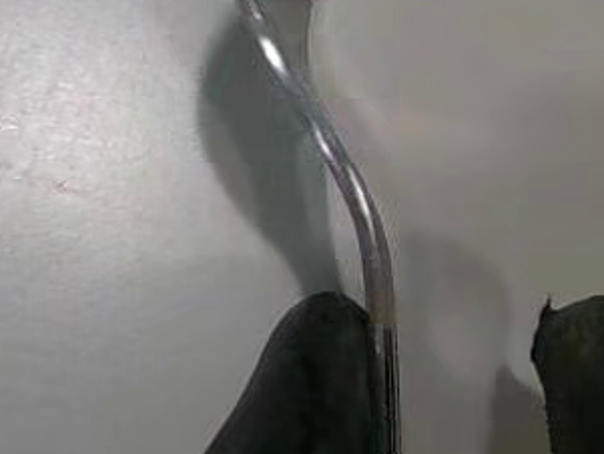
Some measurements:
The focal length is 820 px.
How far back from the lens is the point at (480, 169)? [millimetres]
roughly 117 millimetres

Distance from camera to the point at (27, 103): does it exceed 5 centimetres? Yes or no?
yes

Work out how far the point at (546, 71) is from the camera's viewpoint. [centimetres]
roughly 12.4 centimetres

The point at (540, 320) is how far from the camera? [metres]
roughly 0.106 metres

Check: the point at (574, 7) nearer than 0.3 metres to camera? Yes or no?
yes

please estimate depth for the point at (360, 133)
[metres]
roughly 0.114 metres

